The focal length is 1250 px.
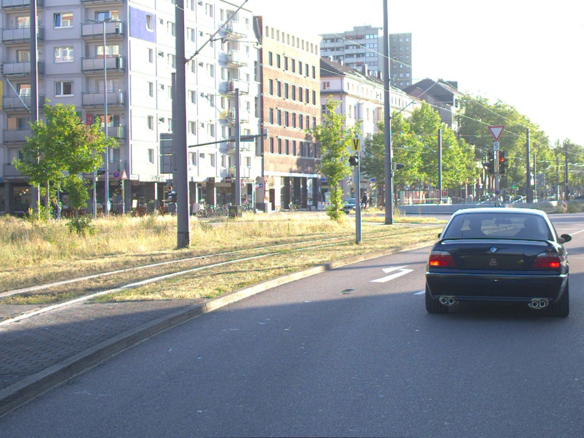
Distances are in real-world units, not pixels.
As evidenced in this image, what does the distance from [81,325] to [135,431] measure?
645cm

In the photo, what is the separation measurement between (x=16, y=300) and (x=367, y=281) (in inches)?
276

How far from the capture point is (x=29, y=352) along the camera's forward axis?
1183 cm

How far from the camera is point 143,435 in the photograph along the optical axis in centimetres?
811

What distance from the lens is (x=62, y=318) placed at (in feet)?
51.4

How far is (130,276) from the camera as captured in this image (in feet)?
79.1

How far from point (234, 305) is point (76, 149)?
88.7ft

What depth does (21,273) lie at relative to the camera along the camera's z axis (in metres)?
25.1

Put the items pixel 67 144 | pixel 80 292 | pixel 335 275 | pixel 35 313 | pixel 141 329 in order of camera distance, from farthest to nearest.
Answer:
pixel 67 144, pixel 335 275, pixel 80 292, pixel 35 313, pixel 141 329

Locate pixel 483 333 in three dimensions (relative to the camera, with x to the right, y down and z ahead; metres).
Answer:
(2.22, 1.32, 14.51)

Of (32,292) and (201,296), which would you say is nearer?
(201,296)

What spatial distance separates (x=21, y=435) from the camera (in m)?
8.07

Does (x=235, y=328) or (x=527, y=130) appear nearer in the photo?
(x=235, y=328)

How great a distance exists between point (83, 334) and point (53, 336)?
32cm

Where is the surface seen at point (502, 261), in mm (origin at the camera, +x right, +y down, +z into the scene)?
(2502, 498, 14850)

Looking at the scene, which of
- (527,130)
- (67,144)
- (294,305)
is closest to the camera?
(294,305)

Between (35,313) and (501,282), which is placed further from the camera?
(35,313)

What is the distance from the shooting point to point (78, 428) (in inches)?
331

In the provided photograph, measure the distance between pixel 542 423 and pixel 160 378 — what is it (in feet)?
11.5

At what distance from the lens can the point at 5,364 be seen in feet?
36.0

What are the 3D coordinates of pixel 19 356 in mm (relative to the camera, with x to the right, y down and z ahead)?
(-2513, 1262, 11559)

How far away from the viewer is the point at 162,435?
8.10m

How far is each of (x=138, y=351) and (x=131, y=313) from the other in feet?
12.0
